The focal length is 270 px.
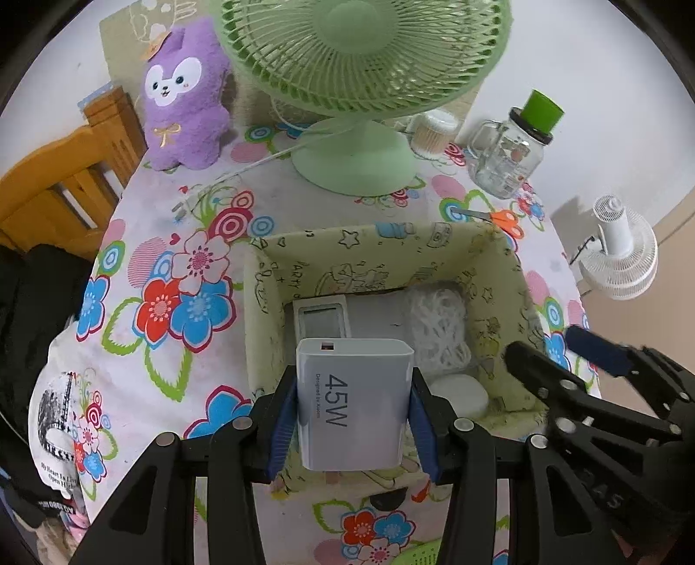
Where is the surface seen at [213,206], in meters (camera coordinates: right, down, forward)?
(-0.164, -0.117, 0.276)

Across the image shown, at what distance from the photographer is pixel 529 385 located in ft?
0.345

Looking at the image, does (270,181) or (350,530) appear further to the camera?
(270,181)

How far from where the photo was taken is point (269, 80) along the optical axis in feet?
0.509

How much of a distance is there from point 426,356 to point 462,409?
0.187 feet

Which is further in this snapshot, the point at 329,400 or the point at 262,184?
the point at 262,184

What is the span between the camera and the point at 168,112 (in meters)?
0.204

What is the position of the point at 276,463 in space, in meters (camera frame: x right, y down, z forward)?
(-0.023, 0.049, 0.069)

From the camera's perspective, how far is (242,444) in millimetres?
67

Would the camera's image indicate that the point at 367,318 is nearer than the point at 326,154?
Yes

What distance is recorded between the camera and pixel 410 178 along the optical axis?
331mm

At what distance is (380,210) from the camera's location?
0.997 ft

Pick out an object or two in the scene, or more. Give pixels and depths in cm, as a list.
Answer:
- white rounded case (461, 393): 19.6 cm
- green desk fan (352, 161): 30.4 cm
- pale green fabric box (378, 235): 17.0 cm
- purple plush toy (185, 109): 21.3 cm

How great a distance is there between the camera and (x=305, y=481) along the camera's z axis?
12.0cm

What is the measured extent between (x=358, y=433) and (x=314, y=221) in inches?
9.36

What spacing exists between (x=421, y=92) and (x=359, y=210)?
160mm

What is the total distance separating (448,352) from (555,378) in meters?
0.130

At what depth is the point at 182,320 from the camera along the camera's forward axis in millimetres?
222
